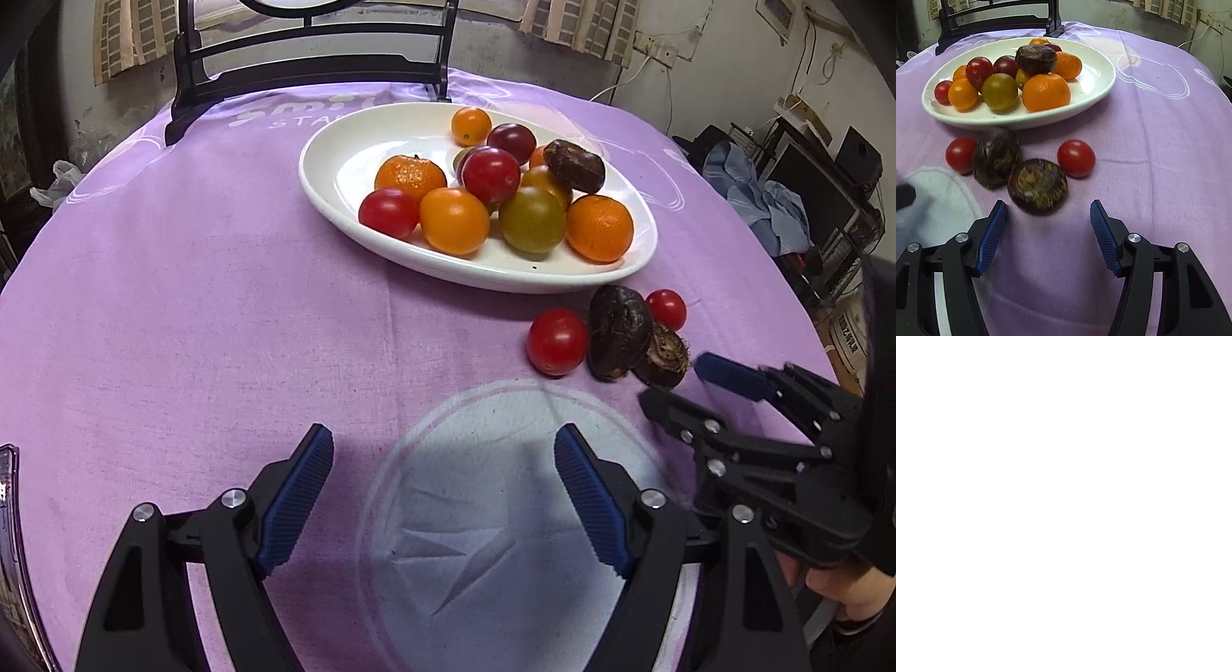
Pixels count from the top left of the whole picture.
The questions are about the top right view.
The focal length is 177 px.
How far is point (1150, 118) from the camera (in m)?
0.178
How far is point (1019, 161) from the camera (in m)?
0.134
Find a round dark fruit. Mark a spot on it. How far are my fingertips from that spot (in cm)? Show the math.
Where the fingertips would meet: at (1050, 207), depth ≈ 12.9 cm
Round dark fruit: at (1037, 185), depth ≈ 11.5 cm
Ahead = object depth - fingertip depth = 11.5 - 12.9 = -1.4 cm
Right of the fingertips ≈ -0.8 cm
Down from the fingertips ≈ -1.9 cm
Total distance = √(ahead² + right² + down²) = √((-1.4)² + (-0.8)² + (-1.9)²) = 2.5 cm
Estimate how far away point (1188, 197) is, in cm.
11.9
